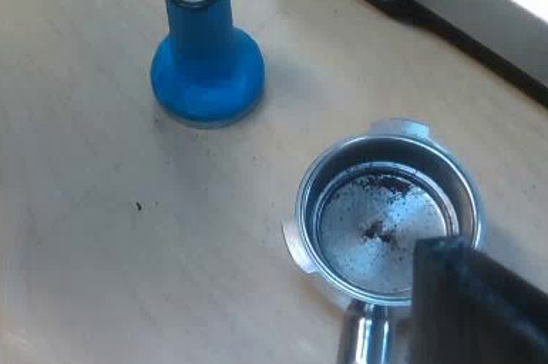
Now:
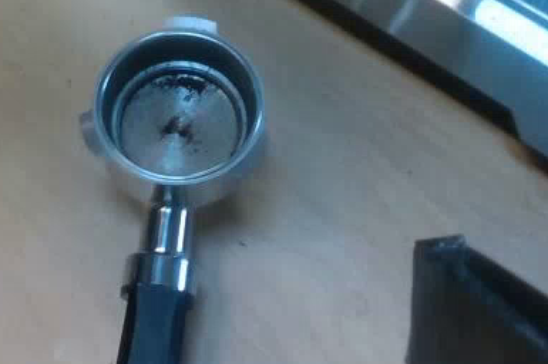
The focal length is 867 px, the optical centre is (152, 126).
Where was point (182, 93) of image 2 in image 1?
[385, 194]
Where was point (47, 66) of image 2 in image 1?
[231, 141]
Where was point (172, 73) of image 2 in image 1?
[375, 173]
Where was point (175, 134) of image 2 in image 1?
[378, 239]
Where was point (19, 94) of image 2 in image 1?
[202, 170]
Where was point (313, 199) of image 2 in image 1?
hidden
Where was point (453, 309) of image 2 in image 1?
on the gripper
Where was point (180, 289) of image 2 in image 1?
out of view
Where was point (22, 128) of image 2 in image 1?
[206, 207]
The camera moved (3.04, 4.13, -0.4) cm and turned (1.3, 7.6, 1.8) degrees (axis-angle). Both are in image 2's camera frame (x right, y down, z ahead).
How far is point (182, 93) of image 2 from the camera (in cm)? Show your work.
Same point in image 1: (385, 194)
Lens distortion: small
Without the rotation = (385, 194) rotated by (-1.3, -7.6, -1.8) degrees = (268, 206)
Disparity in y = 206 - 93 = 113 px
Pixels from centre = 206 - 126 = 80 px
Depth = (focal length * move down - pixels from centre * move ahead) / disparity = (867 * 4.13 - 80 * (-0.4)) / 113 = (3580.71 - (-32)) / 113 = 3612.71 / 113 = 32.0 cm
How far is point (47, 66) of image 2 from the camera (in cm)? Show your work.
Same point in image 1: (231, 141)
Lens distortion: small
Without the rotation = (231, 141) rotated by (-1.3, -7.6, -1.8) degrees = (117, 160)
Disparity in y = 160 - 66 = 94 px
Pixels from centre = 160 - 126 = 34 px
Depth = (focal length * move down - pixels from centre * move ahead) / disparity = (867 * 4.13 - 34 * (-0.4)) / 94 = (3580.71 - (-13.6)) / 94 = 3594.31 / 94 = 38.2 cm
